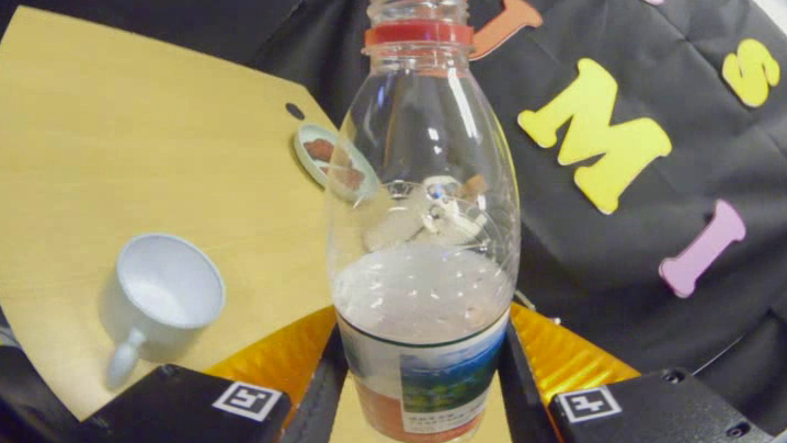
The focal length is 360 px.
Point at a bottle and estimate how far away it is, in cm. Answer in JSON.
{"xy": [420, 185], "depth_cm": 9.2}
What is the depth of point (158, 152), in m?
0.42
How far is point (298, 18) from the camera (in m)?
1.01
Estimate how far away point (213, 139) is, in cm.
54.4
